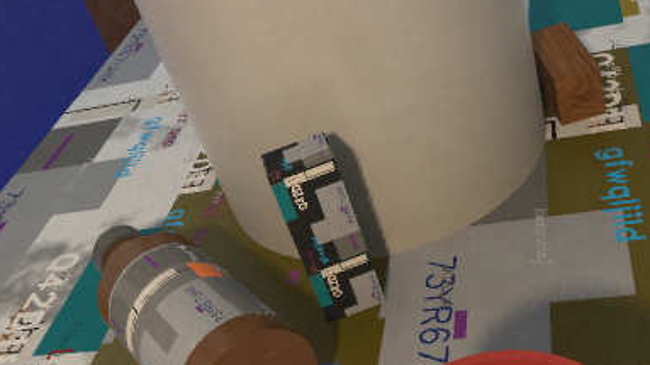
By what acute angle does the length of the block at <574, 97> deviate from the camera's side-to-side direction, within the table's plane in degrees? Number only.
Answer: 87
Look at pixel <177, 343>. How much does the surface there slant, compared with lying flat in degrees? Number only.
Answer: 31
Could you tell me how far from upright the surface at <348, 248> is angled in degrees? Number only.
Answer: 0
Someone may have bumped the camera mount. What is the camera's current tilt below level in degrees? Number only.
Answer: 32
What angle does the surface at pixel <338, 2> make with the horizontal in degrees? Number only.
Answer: 90
